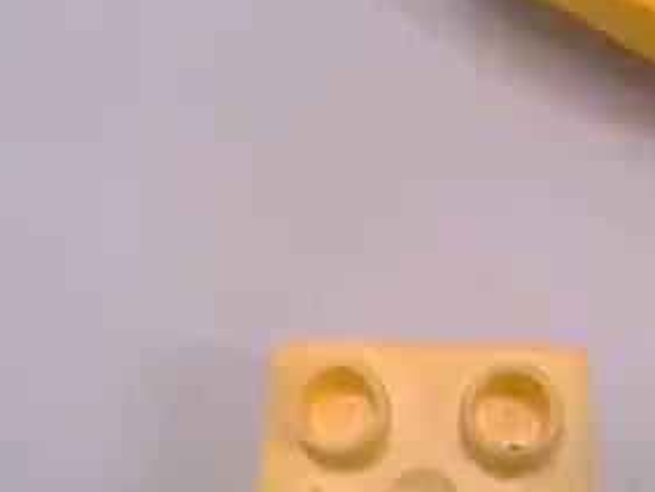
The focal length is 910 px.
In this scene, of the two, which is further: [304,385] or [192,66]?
[192,66]

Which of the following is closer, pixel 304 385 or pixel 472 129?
pixel 304 385

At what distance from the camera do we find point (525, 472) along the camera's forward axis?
0.281ft

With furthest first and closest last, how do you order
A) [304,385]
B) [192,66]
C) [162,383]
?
[192,66]
[162,383]
[304,385]

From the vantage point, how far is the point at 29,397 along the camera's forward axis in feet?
0.401

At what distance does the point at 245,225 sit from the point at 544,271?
0.041m

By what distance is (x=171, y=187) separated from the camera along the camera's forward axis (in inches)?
5.18

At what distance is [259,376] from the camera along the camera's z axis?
117 millimetres

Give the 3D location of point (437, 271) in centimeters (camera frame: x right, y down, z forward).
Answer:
(1.4, 0.3, 11.8)

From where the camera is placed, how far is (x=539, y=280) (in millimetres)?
115

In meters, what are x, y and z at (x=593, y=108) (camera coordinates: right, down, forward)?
(0.037, -0.019, 0.124)

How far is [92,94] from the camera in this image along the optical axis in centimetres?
14.1

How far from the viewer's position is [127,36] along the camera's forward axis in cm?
14.5

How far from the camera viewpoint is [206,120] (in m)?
0.136

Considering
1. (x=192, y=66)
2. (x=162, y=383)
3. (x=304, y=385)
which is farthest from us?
(x=192, y=66)

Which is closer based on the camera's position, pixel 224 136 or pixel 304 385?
pixel 304 385

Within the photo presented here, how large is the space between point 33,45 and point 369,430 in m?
0.093

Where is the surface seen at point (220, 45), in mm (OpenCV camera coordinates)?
(-16, -31, 141)

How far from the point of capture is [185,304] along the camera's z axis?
12.3 cm

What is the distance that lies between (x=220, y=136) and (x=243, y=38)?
0.057 feet
